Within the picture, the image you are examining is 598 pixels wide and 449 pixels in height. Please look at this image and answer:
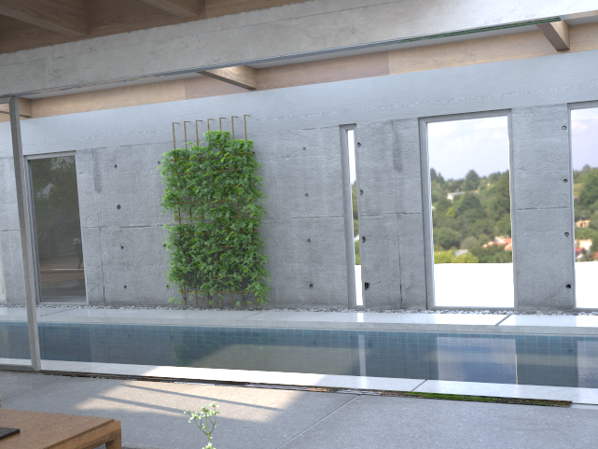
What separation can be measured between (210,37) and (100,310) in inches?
265

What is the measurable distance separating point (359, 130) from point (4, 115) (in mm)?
4629

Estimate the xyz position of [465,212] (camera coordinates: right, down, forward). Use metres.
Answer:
(2.10, -0.15, 10.49)

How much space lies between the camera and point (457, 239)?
1055 cm

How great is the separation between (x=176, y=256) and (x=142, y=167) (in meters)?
1.54

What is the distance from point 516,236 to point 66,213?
719 cm

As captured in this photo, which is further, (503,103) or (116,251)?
(116,251)

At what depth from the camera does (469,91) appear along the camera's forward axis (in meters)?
10.3

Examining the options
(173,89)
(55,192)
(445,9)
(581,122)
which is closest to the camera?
(445,9)

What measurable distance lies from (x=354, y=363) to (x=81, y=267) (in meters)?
6.67

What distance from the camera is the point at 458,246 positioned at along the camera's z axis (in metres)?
10.6

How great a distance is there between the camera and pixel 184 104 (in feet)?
39.9

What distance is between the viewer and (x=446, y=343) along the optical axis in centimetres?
883

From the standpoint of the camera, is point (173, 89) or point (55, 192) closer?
point (173, 89)

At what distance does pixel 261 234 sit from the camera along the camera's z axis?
11721 mm

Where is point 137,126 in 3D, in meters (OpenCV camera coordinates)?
(-2.43, -1.47, 12.55)

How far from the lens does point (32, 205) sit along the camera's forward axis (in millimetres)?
13686

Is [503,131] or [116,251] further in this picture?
[116,251]

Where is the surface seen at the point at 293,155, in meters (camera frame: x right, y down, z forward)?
(-0.08, -0.94, 11.42)

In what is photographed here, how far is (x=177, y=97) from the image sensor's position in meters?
12.3

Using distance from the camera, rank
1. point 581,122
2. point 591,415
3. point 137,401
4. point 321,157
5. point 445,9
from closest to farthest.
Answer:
point 591,415, point 445,9, point 137,401, point 581,122, point 321,157

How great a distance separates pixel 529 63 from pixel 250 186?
13.2 feet

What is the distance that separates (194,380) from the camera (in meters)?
7.40
